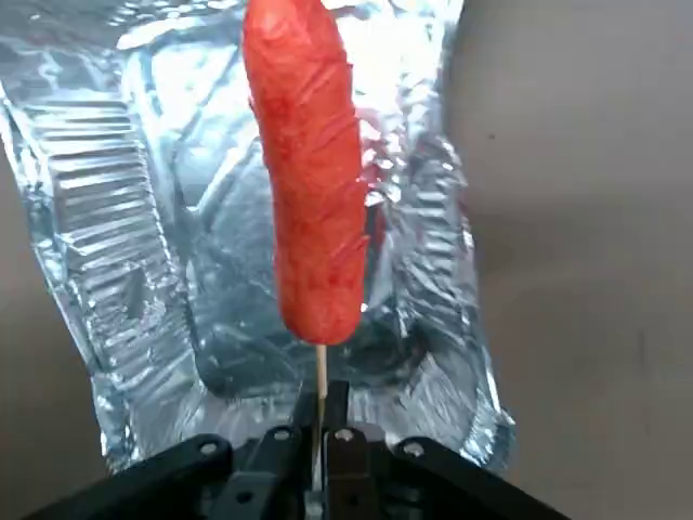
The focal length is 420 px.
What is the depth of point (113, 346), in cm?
18.5
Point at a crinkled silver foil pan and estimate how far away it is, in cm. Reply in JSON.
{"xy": [161, 271], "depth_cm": 19.6}
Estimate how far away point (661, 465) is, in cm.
21.8
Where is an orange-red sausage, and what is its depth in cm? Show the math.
Location: (308, 174)
Edges: (270, 175), (362, 162)
Size in the image = √((362 - 270)² + (175 - 162)²) = 93 px
Actual size ≈ 2.7 cm
Distance = focal length × actual size / size in the image = 420 × 2.7 / 93 = 12.2 cm
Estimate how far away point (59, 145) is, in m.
0.179
